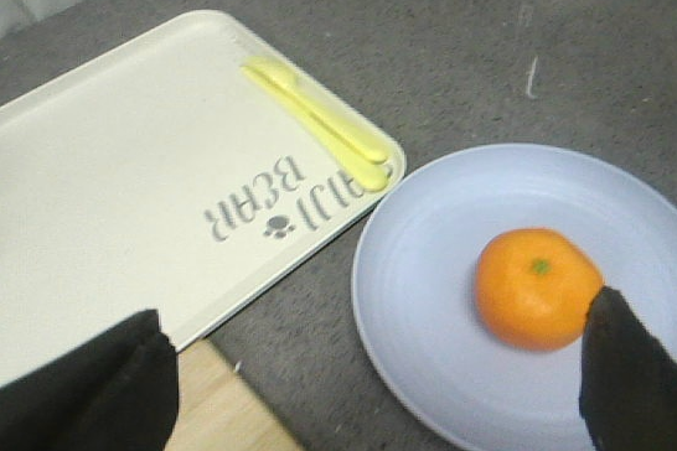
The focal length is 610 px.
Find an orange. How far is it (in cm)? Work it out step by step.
Location: (536, 284)
Opposite edges: (508, 342), (557, 233)
Size in the image = sqrt((557 - 508)**2 + (342 - 233)**2) = 120 px
Physical size ~ 6.8 cm
Distance from the camera = focal length * physical size / size in the image = 610 * 6.8 / 120 = 34.6 cm
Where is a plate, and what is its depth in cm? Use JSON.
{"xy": [502, 402], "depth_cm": 35.4}
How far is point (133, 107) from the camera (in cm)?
49.7
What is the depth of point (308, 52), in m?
0.54
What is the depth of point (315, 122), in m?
0.48
